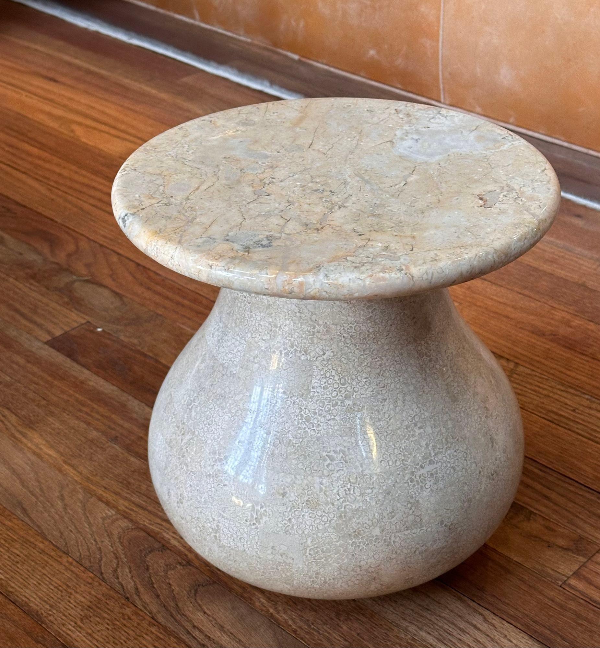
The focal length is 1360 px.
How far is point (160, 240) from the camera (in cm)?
125.5
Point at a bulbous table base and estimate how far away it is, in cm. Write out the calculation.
Position in the image: (335, 442)
Opposite edges: (151, 442), (522, 444)
Apparent span = √((522 - 151)² + (444 - 442)²) = 371 px
Actual span ≈ 37.0 cm
Depth = focal length · actual span / apparent span = 1360 · 37.0 / 371 = 135.6 cm
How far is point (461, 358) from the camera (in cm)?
139.9
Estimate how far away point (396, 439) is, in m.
1.34
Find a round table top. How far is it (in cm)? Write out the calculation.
Position in the image: (336, 199)
Opposite edges: (112, 199), (557, 195)
Apparent span = √((557 - 112)² + (199 - 195)²) = 445 px
Actual span ≈ 43.1 cm
Depth = focal length · actual span / apparent span = 1360 · 43.1 / 445 = 131.7 cm
